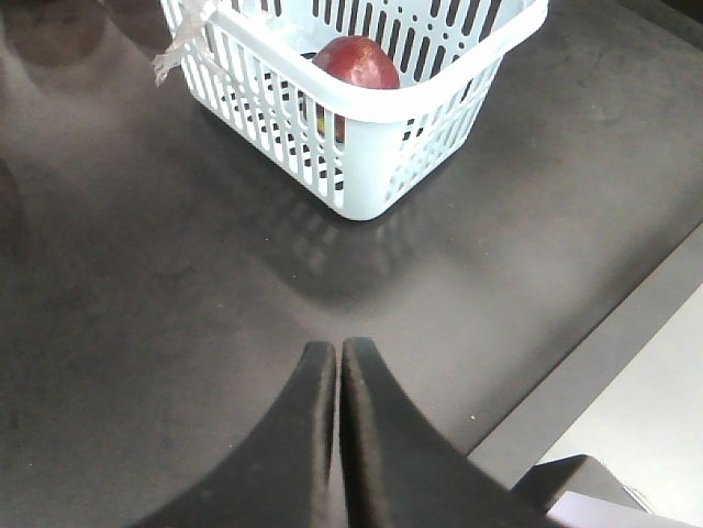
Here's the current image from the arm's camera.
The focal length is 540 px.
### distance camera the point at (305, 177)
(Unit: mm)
roughly 418 mm

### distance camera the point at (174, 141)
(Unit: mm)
roughly 469 mm

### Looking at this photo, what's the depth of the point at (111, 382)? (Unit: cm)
roughly 35.2 cm

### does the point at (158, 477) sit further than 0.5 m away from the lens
no

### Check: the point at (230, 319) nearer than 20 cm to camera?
no

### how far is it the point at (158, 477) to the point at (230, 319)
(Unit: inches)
roughly 4.2 in

